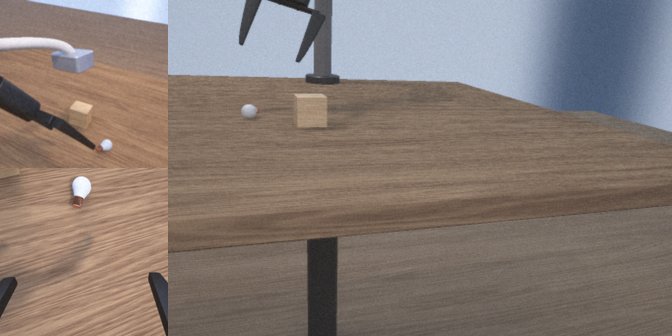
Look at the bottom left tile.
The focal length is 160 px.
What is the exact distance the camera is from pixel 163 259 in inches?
8.84

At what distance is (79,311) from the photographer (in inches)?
8.18

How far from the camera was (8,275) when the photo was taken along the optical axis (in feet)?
0.65

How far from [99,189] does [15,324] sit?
193 millimetres

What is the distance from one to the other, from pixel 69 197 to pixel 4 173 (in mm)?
73

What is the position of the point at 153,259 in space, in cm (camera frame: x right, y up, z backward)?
(9.8, -1.0, -22.2)

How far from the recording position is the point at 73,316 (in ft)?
0.68

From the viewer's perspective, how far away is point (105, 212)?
215 mm

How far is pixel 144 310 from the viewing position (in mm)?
219

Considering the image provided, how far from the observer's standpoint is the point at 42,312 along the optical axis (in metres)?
0.20

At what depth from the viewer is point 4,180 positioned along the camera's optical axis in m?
0.20

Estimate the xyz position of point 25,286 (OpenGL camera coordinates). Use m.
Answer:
(-0.067, -0.040, -0.201)

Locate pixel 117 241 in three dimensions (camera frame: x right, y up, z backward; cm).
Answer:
(4.5, 1.3, -21.6)

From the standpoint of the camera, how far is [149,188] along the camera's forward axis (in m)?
0.22
